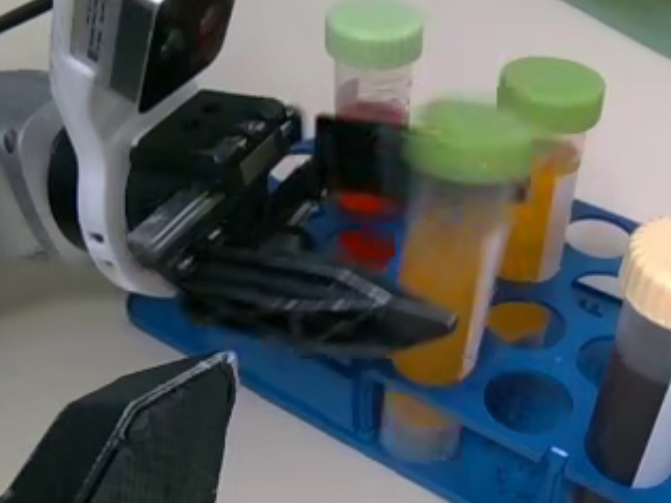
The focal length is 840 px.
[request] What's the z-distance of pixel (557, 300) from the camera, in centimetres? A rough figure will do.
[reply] 29 centimetres
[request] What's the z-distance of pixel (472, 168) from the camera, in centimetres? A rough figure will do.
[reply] 22 centimetres
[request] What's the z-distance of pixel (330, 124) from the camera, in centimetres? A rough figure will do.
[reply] 31 centimetres
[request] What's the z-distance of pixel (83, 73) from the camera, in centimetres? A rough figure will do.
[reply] 24 centimetres
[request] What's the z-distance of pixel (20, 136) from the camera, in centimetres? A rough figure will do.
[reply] 27 centimetres
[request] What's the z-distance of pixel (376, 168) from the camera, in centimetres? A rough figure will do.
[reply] 31 centimetres
